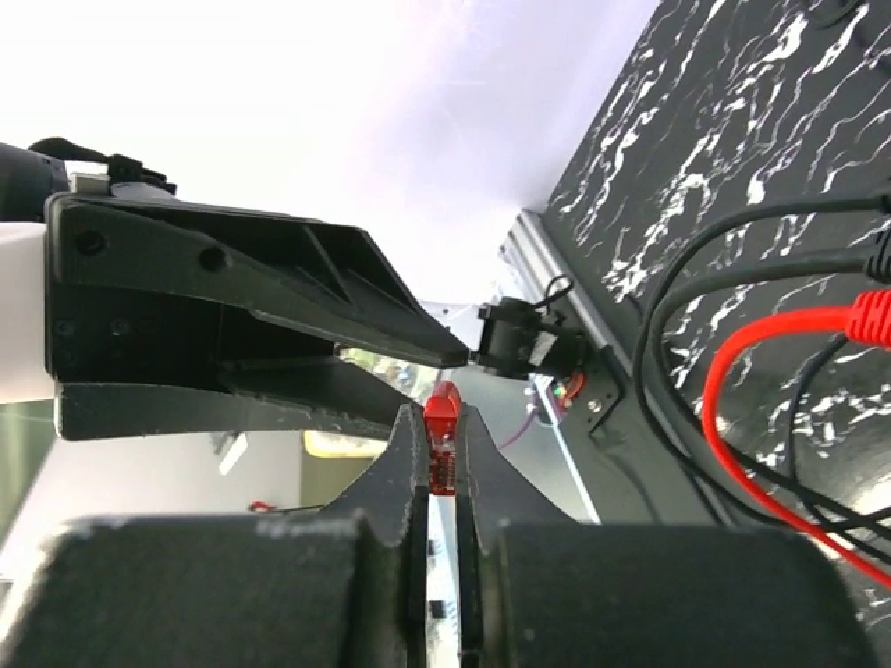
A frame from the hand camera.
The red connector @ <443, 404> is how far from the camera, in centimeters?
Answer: 14.2
